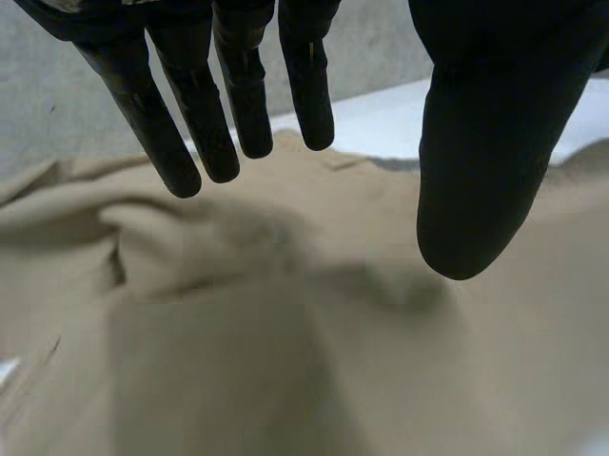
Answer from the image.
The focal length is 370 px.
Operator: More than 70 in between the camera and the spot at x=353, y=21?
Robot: No.
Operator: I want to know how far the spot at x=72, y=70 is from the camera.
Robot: 58 cm from the camera.
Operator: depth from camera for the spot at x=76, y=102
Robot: Maybe 60 cm.
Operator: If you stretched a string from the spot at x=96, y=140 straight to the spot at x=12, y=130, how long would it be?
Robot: 11 cm
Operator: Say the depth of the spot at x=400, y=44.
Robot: Depth: 83 cm.
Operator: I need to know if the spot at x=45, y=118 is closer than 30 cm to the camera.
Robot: No.
